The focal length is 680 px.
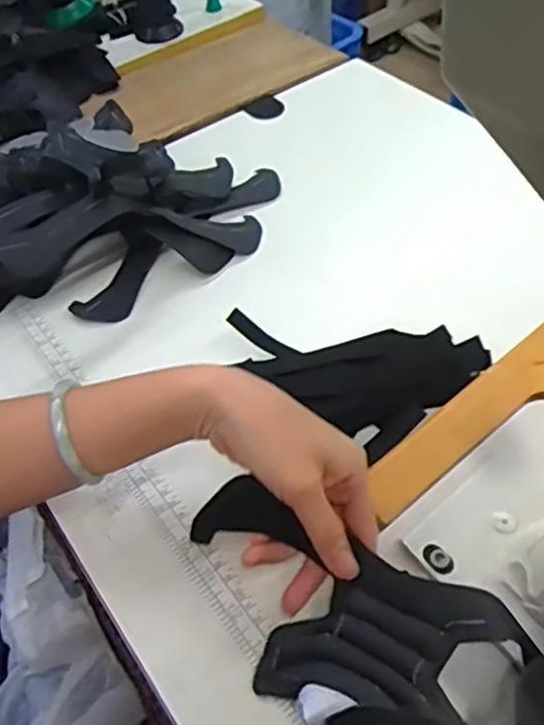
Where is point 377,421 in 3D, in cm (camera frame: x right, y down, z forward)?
(7.0, 3.9, 45.4)

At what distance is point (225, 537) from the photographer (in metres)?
0.420

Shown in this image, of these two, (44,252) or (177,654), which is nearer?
(177,654)

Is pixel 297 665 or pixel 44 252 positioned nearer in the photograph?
pixel 297 665

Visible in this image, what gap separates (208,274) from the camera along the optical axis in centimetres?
57.4

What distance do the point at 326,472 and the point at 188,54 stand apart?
66.0 cm

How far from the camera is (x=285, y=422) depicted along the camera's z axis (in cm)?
35.8

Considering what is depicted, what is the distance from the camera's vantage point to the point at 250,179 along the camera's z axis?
0.637 m

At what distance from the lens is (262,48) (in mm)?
820

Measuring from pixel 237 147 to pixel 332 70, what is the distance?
171 mm

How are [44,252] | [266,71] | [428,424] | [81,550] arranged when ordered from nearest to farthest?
[81,550]
[428,424]
[44,252]
[266,71]

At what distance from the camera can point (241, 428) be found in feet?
1.191

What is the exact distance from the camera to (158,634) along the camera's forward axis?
382 mm

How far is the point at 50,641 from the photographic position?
490 mm

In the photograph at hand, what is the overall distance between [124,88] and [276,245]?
330 millimetres

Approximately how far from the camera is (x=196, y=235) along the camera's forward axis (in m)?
0.581

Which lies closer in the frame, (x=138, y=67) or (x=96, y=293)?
(x=96, y=293)

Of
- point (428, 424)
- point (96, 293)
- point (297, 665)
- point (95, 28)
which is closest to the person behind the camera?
point (297, 665)

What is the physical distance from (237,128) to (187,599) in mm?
516

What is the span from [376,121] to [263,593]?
52.5 centimetres

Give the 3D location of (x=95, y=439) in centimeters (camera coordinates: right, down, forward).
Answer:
(-9.8, 4.2, 37.4)

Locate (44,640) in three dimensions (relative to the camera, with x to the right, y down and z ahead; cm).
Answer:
(-16.2, 19.8, 48.9)

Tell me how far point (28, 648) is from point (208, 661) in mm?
195
